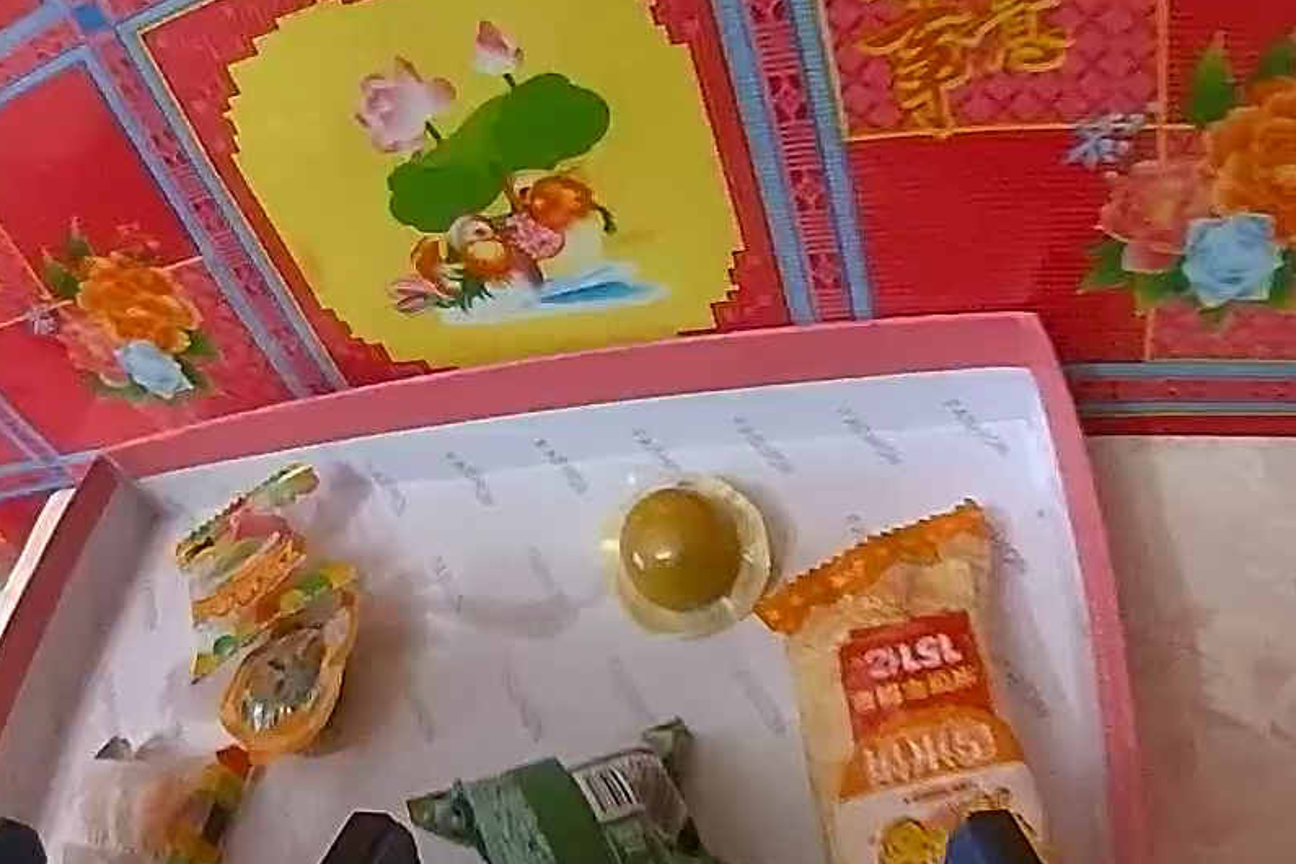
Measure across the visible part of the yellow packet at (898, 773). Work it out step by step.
Physical span ≈ 3.7 cm
Opposite edges: (812, 785), (1022, 756)
Span in the image = √((1022 − 812)² + (785 − 756)²) = 212 px
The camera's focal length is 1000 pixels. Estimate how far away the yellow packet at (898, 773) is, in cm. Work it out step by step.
Depth = focal length × physical span ÷ span in the image = 1000 × 3.7 ÷ 212 = 17.5 cm
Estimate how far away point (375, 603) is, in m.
0.25
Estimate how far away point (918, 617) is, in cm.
18.2
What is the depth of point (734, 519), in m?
0.23
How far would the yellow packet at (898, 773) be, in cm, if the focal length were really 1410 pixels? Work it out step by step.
Depth = focal length × physical span ÷ span in the image = 1410 × 3.7 ÷ 212 = 24.6 cm
